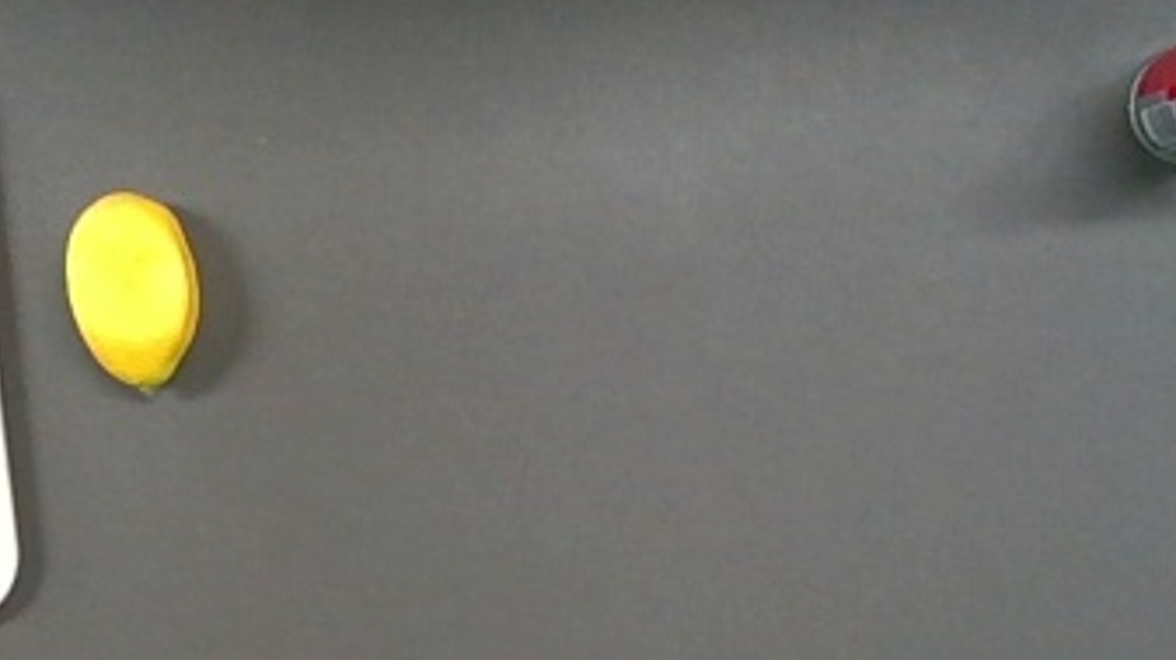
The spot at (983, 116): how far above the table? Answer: 0.0 cm
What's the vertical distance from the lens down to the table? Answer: 63.5 cm
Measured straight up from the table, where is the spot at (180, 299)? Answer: 3.1 cm
